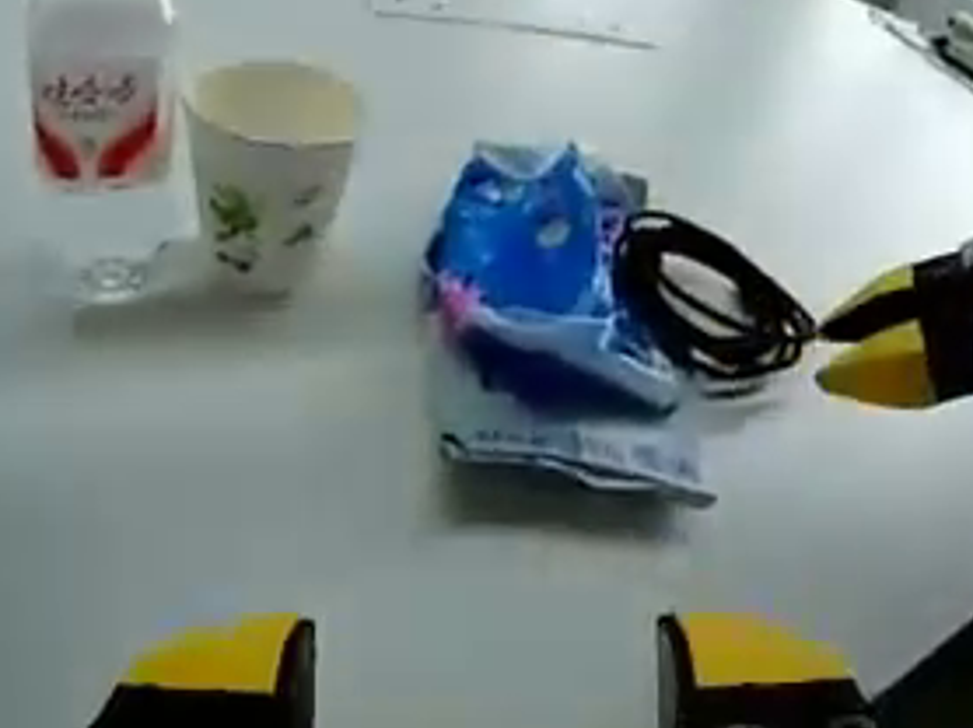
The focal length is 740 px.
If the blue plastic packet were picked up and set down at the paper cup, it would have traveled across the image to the left.
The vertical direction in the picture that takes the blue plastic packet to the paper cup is up.
